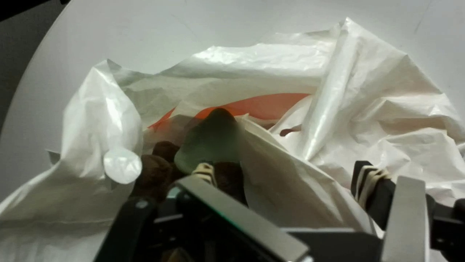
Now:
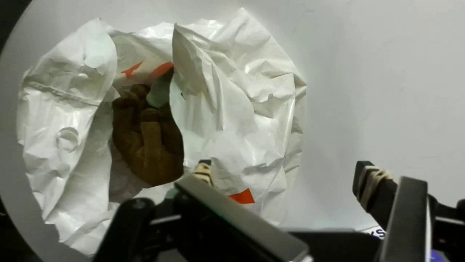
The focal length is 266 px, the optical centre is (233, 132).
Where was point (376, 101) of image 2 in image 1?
out of view
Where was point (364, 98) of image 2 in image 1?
out of view
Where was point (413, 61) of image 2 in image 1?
out of view
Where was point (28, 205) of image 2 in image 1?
out of view
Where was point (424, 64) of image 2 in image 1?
out of view
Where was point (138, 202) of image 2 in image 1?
on the gripper
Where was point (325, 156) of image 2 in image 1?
out of view
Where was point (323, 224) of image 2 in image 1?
out of view
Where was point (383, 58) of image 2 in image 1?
out of view
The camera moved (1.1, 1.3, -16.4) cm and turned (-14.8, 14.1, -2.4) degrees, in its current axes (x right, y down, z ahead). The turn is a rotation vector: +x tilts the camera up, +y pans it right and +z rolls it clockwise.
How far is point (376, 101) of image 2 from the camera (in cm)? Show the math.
In image 1: out of view, so can't triangulate
Depth: about 43.4 cm
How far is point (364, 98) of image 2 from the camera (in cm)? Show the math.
In image 1: out of view, so can't triangulate
Depth: about 43.1 cm
